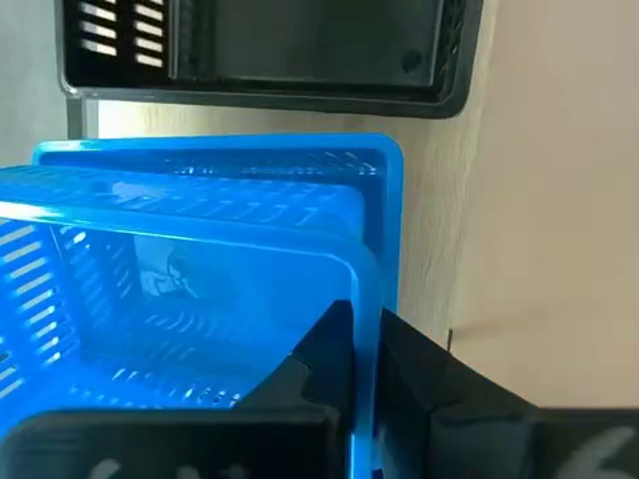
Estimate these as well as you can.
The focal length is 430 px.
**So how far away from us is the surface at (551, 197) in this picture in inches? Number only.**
12.4

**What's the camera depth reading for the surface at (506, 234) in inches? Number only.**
13.0

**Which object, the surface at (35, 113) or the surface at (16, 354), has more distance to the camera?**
surface at (35, 113)

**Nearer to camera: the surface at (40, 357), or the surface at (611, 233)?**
surface at (40, 357)

